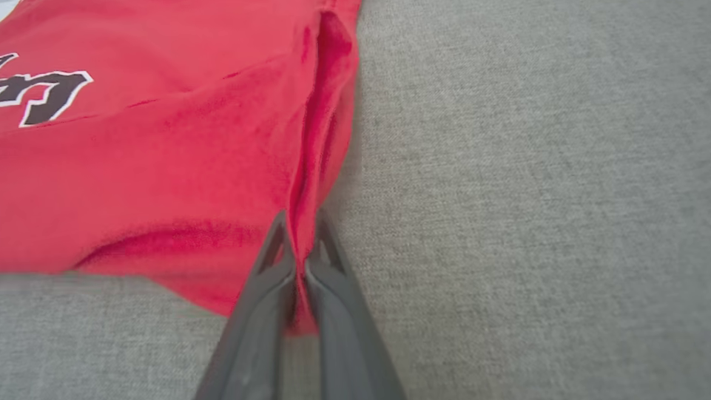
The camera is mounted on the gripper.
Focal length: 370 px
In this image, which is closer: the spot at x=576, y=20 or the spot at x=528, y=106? spot at x=528, y=106
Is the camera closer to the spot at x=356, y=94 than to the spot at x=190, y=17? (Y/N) Y
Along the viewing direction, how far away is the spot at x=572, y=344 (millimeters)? 93
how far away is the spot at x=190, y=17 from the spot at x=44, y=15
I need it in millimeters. 128
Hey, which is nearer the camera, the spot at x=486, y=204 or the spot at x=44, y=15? spot at x=486, y=204
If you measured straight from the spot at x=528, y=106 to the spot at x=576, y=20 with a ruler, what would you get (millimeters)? 61
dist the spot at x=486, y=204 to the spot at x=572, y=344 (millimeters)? 44
